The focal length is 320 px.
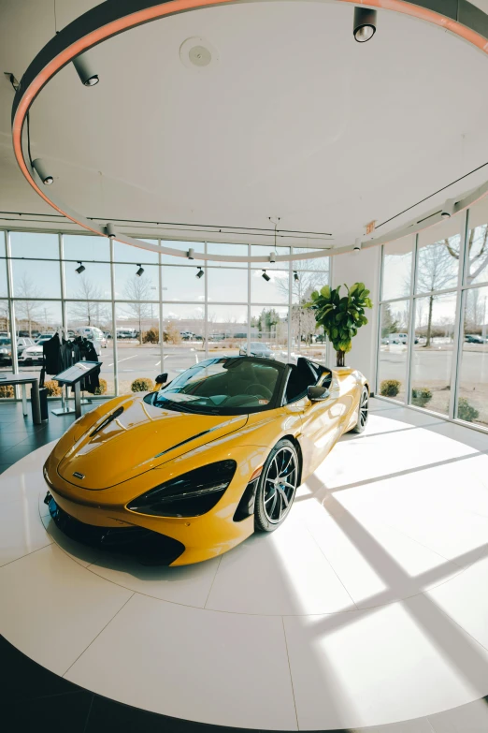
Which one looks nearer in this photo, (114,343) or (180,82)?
(180,82)

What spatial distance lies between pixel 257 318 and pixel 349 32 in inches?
277

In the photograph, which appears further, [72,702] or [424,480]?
[424,480]

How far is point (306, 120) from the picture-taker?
11.3ft

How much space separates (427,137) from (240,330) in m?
6.29

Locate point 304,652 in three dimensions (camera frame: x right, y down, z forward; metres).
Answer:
(0.26, 1.24, 1.41)

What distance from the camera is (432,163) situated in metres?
4.34

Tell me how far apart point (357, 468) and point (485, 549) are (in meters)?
1.35

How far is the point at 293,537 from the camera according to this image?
2230 millimetres

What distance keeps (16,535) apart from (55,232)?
7.62m

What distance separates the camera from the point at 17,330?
784cm

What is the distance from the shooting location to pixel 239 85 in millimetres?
2947

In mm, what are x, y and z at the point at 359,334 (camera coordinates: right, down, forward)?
(3076, -847, 8617)

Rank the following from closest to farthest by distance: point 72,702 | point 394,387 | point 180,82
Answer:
1. point 72,702
2. point 180,82
3. point 394,387

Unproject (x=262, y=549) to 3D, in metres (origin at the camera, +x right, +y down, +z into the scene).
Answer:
(0.12, 1.20, 2.11)

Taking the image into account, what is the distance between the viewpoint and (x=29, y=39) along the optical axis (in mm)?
2561

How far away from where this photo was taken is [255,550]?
210 cm

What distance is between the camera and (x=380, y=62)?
2705 millimetres

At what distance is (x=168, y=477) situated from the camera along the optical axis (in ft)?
5.62

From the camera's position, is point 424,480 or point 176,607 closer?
point 176,607

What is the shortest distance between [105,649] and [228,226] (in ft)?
23.2

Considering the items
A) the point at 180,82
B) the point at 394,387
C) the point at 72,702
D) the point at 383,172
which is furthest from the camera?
the point at 394,387

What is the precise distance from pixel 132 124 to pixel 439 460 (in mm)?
5135
